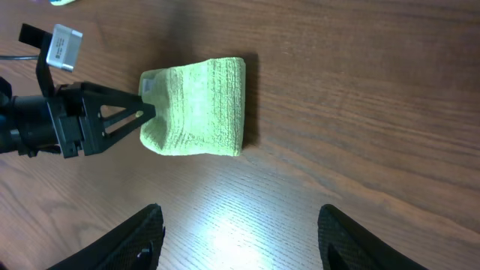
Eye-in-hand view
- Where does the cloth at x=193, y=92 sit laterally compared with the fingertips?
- Centering the tool tip on the cloth at x=193, y=92 calls for a sideways translation of 55 millimetres to the left.
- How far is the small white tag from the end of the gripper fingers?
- The small white tag sits 294 millimetres from the gripper's fingertips.
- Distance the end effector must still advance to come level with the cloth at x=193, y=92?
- The approach-axis offset between the TCP and the cloth at x=193, y=92 is 218 millimetres.
